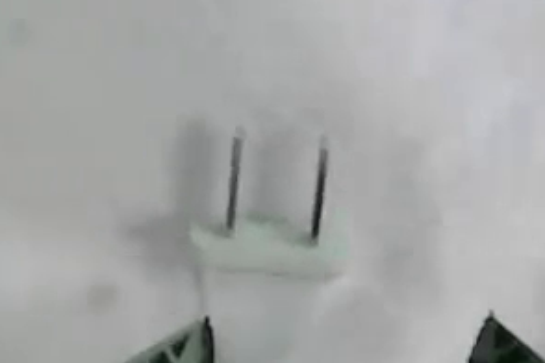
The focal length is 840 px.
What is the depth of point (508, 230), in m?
0.130
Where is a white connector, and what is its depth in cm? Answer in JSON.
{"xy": [267, 269], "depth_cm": 13.0}
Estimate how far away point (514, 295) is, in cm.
13.4
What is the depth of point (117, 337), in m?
0.138
